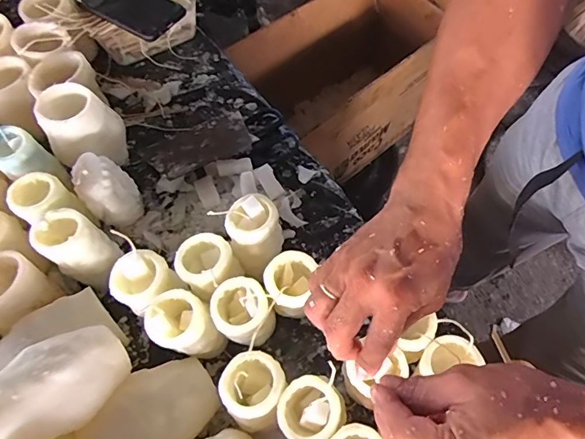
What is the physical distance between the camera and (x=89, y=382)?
0.40 metres

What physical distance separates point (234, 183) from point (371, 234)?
28.1cm

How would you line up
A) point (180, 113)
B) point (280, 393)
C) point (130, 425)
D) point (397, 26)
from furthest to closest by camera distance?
point (397, 26), point (180, 113), point (130, 425), point (280, 393)

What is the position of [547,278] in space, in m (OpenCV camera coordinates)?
(0.723, 0.166, 1.195)

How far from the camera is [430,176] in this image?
12.89 inches

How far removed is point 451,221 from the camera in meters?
0.32

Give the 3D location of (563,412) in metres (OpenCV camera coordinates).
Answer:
(0.151, 0.107, 0.234)

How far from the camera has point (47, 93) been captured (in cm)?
52.6

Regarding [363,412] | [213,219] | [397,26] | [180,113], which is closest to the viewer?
[363,412]

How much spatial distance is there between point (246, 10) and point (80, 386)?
71.6 cm

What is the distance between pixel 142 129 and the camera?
0.63 meters

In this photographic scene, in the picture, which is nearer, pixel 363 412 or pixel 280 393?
pixel 280 393

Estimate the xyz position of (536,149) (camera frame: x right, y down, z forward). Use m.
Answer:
(0.289, -0.083, 0.499)

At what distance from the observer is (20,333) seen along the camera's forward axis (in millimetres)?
428

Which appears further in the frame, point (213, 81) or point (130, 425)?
point (213, 81)

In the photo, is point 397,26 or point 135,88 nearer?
point 135,88

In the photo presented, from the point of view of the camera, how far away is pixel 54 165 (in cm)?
55.4

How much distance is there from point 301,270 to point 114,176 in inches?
9.46

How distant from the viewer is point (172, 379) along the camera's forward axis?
42.2 centimetres

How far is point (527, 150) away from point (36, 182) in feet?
1.81

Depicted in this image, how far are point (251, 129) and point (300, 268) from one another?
0.878 feet

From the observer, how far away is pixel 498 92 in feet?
1.11

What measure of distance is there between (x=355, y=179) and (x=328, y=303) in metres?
0.69
